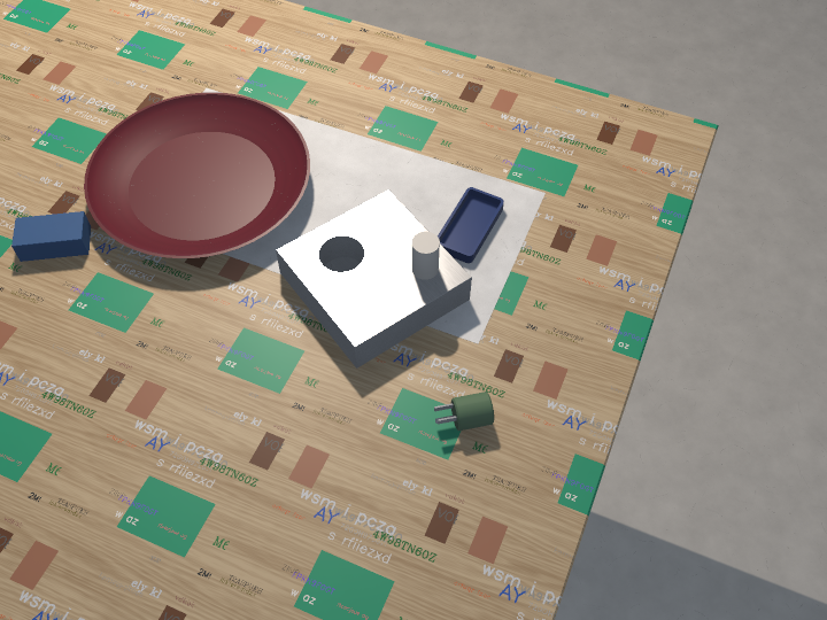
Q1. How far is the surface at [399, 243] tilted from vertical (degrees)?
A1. 90

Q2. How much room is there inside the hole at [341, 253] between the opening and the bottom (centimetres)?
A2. 3.4

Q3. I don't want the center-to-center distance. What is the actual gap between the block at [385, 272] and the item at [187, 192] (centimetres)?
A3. 2.9

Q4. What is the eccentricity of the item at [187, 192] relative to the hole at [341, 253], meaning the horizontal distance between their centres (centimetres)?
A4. 19.4

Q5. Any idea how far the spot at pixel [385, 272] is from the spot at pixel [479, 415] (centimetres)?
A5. 16.7

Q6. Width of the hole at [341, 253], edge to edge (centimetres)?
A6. 4.4

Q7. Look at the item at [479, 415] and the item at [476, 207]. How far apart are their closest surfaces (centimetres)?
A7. 15.7

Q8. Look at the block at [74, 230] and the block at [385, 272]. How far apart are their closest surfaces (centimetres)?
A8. 19.5

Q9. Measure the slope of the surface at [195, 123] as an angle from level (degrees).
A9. 24

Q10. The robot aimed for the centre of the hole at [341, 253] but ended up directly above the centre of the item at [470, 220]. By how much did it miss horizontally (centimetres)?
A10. 14.1

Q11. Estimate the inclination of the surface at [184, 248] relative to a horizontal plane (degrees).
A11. 27

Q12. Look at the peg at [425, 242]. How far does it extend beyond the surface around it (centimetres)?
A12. 4.0

